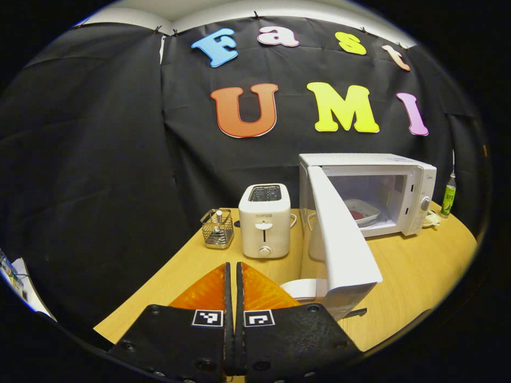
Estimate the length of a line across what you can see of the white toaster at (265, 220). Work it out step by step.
Physical size ≈ 11.3 cm
Edge pixels: (240, 222), (290, 220)
Size in pixels = √((290 - 240)² + (222 - 220)²) = 50 px
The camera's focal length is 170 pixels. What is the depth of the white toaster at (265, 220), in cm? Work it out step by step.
Depth = focal length × physical size / size in pixels = 170 × 11.3 / 50 = 38.4 cm
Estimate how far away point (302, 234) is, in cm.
46.9
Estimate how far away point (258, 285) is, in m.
0.103
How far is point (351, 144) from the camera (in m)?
0.637
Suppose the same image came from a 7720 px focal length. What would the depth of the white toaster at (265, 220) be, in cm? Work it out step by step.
Depth = focal length × physical size / size in pixels = 7720 × 11.3 / 50 = 1744.7 cm
